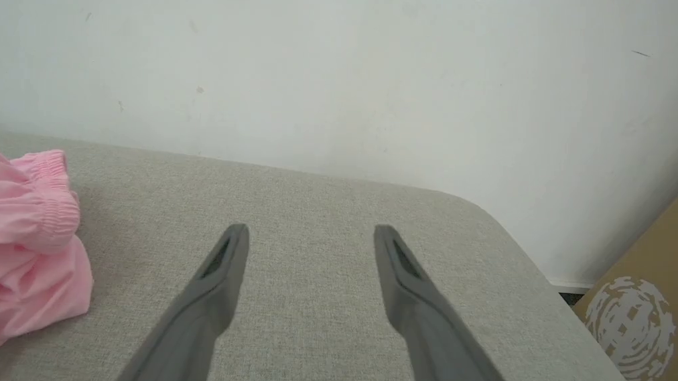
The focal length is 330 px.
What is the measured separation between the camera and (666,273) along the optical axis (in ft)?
1.927

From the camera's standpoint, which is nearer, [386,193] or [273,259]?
[273,259]

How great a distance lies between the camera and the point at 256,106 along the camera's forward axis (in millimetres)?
524

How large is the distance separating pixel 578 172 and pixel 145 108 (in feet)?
2.453

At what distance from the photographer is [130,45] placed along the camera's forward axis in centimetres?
46.8

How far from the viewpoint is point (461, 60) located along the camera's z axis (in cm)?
51.1

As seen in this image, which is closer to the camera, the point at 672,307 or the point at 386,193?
the point at 386,193

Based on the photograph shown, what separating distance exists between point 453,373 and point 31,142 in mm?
484

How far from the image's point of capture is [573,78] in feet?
1.756

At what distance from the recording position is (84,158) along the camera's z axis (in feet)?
1.130

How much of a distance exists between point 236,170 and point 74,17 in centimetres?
32.8

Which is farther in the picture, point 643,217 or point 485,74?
point 643,217

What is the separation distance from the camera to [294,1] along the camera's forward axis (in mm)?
458

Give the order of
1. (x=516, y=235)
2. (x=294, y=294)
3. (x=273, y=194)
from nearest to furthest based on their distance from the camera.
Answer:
1. (x=294, y=294)
2. (x=273, y=194)
3. (x=516, y=235)

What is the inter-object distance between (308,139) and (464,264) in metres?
0.323

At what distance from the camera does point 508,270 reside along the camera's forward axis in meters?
0.347

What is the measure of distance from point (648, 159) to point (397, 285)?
74.9cm

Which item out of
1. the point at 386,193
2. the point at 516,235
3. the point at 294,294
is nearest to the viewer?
the point at 294,294

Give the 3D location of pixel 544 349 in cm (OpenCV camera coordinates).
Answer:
(16.2, 12.6, 26.0)

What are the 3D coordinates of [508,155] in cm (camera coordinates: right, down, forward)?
(28.9, -5.9, 59.1)

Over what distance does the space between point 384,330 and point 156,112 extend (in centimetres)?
48.4

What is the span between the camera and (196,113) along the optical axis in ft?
1.710

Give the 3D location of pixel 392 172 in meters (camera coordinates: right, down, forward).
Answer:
(0.093, -0.031, 0.593)
